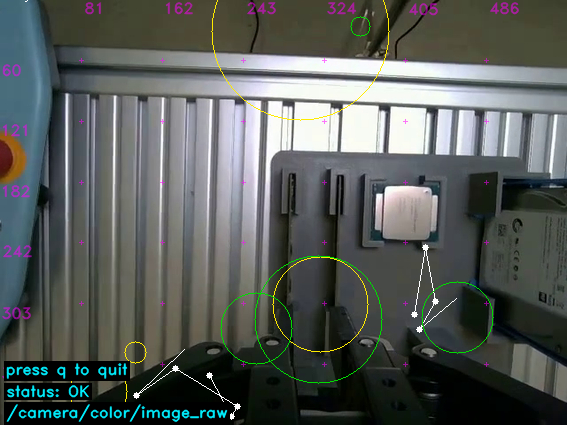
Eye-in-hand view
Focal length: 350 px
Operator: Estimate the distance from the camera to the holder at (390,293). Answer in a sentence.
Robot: From the lens, the holder at (390,293) is about 11.4 inches away.
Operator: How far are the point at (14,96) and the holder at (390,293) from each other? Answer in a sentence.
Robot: In the real scene, the point at (14,96) and the holder at (390,293) are separated by 12.5 inches, point to point.
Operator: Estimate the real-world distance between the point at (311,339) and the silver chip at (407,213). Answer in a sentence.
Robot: Going straight from the point at (311,339) to the silver chip at (407,213) covers 5.1 inches.
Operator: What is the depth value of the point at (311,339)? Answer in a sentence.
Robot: The depth at the point at (311,339) is 11.4 inches.
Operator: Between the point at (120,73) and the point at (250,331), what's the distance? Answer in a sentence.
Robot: Measured point to point, the point at (120,73) and the point at (250,331) are 9.5 inches apart.
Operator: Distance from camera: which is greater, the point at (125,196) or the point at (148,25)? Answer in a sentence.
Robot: Looking at the point at (125,196) and the point at (148,25), the one further back is the point at (148,25).
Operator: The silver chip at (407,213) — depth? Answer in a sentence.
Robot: The silver chip at (407,213) appears at a camera distance of 10.7 inches.
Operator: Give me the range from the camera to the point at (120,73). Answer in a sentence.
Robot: The range from the camera to the point at (120,73) is 11.3 inches.
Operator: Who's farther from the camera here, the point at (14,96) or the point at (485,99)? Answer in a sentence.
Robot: Between the point at (14,96) and the point at (485,99), the more distant from the lens is the point at (485,99).
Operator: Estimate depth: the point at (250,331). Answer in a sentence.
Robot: The point at (250,331) sits 11.7 inches from the camera.
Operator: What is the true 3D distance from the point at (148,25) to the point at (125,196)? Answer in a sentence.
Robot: A straight line from the point at (148,25) to the point at (125,196) would be 41.2 inches long.
